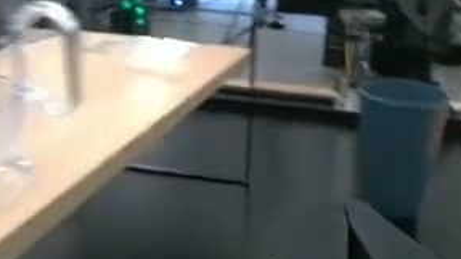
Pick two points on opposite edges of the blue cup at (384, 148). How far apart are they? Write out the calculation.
True span: about 7.1 cm
Endpoints: (358, 141), (431, 162)
Span in the image = sqrt((431 - 358)^2 + (162 - 141)^2) = 76 px
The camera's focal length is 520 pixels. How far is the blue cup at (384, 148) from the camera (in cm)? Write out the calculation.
Depth = focal length * true span / span in the image = 520 * 7.1 / 76 = 48.6 cm
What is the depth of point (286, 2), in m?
1.264
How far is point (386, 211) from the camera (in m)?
0.512
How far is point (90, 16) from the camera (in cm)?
518.1
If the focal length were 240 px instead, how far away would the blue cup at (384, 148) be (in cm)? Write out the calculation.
Depth = focal length * true span / span in the image = 240 * 7.1 / 76 = 22.4 cm
